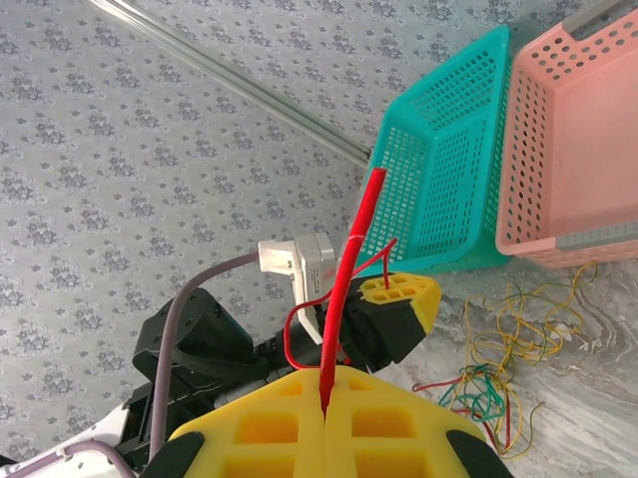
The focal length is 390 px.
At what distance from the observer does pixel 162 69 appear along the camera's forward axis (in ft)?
2.689

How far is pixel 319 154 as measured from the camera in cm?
98.0

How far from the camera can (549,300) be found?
1.392ft

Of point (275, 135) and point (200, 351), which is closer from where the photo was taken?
point (200, 351)

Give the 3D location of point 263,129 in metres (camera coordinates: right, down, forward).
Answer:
(-0.131, -0.257, 0.913)

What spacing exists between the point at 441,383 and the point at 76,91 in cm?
81.8

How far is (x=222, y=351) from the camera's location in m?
0.281

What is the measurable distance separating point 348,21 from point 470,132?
0.279 meters

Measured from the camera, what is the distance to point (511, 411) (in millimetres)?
411

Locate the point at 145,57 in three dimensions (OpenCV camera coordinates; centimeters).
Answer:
(-36.2, -37.8, 80.6)

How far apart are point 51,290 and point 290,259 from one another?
0.616 meters

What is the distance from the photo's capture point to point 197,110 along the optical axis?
84.5cm

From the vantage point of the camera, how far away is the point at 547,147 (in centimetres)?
49.4

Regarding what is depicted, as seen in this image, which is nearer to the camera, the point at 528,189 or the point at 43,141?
the point at 528,189

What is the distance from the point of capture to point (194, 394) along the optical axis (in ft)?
0.965

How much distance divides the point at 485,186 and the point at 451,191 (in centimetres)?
21.1

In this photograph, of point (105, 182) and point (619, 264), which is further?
point (105, 182)
